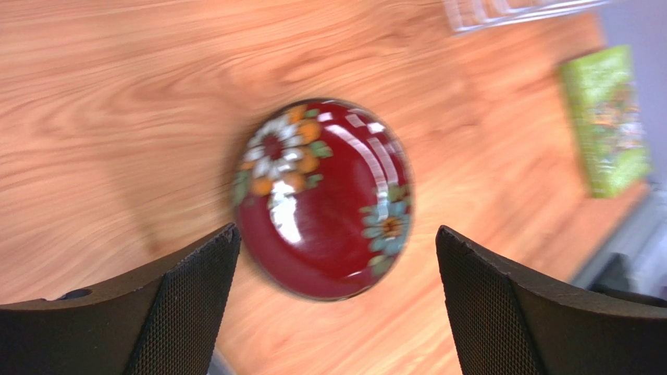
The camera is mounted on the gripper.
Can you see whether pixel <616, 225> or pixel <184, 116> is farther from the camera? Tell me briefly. Farther: pixel <616, 225>
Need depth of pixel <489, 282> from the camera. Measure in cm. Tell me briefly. Around 9.6 centimetres.
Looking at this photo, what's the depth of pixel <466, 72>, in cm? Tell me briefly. Somewhere near 37.7 centimetres.
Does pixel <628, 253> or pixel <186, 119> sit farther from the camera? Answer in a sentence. Pixel <628, 253>, it's more distant.
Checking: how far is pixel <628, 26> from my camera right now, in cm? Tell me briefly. 53.4 centimetres.
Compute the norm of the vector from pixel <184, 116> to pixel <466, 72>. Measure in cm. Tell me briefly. Somewhere around 29.9 centimetres.
